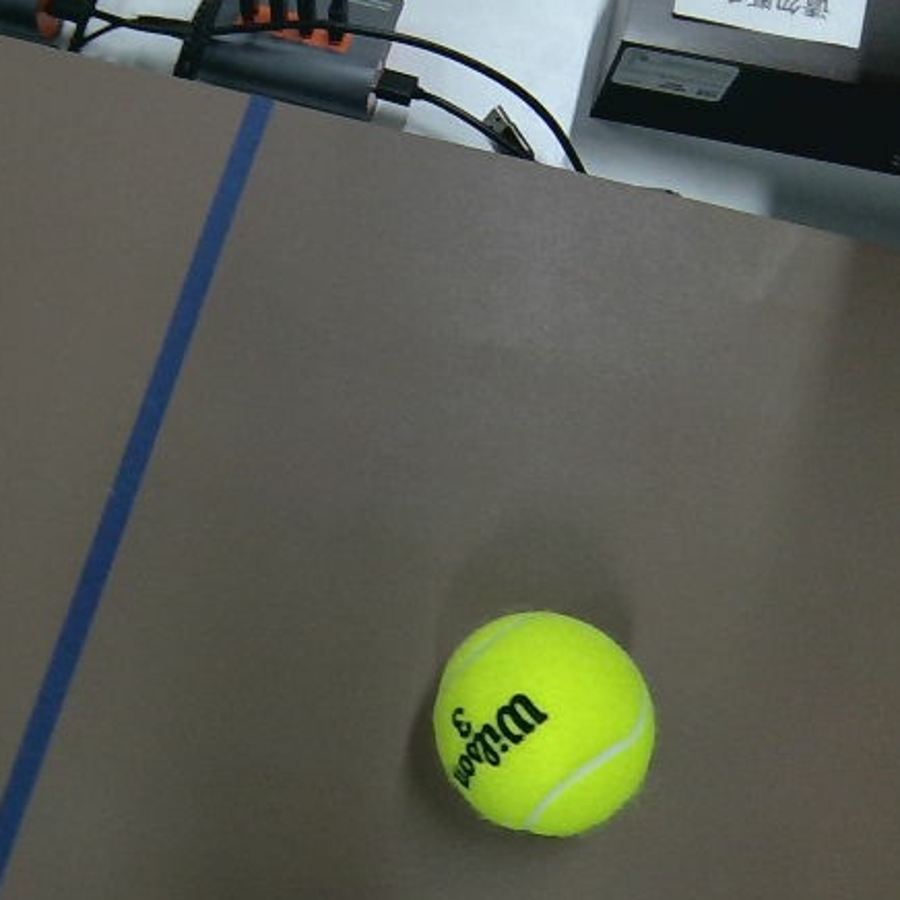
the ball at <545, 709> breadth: 6.5 cm
